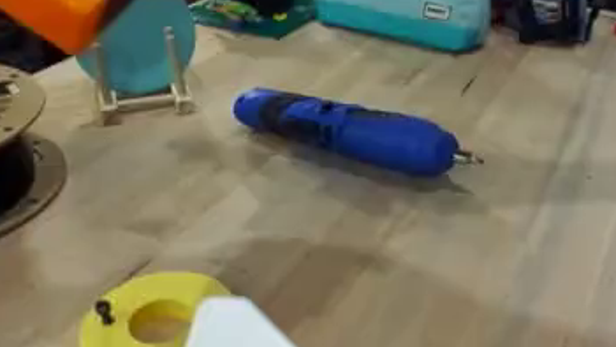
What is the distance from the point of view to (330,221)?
0.482 meters

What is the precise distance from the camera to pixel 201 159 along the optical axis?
563 mm

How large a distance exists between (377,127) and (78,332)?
26.8cm

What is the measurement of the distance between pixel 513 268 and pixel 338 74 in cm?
35.0

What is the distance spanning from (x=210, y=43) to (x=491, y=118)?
1.177 feet

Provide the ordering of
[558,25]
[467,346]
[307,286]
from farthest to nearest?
[558,25] → [307,286] → [467,346]

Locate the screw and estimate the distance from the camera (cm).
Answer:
(102, 310), 37.1 cm

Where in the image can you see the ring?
(152,332)

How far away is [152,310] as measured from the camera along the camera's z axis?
15.43 inches

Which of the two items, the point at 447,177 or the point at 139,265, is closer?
the point at 139,265

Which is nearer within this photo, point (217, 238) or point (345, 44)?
point (217, 238)

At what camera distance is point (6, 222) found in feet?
1.590

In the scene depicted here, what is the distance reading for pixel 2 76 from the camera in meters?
0.552

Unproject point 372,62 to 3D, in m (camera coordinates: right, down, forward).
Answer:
(0.074, -0.126, 0.740)

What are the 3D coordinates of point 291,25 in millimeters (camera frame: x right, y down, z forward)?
(-19, -185, 829)

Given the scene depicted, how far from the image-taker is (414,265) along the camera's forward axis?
0.434 m

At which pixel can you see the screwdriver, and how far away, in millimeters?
[344, 132], 534 millimeters

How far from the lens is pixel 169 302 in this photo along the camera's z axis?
392mm

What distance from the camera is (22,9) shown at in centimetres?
19.1

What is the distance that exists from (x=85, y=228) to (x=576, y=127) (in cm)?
44.2
